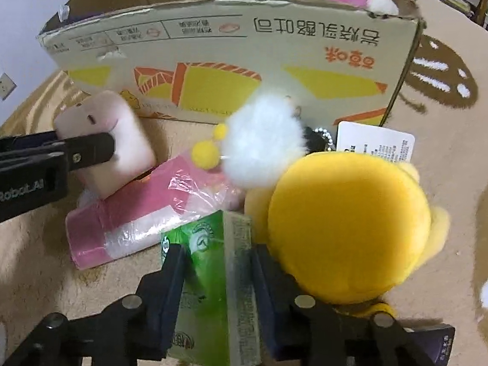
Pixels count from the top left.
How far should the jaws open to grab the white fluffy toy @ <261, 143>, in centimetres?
~5.3 centimetres
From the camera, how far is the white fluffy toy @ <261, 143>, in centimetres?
~14.0 centimetres
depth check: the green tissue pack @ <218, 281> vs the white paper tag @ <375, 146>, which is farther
the white paper tag
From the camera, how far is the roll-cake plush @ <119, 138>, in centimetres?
~16.0 centimetres
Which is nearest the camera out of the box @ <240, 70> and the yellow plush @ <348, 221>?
the yellow plush
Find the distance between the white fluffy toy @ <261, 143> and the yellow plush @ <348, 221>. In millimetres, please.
~61 millimetres
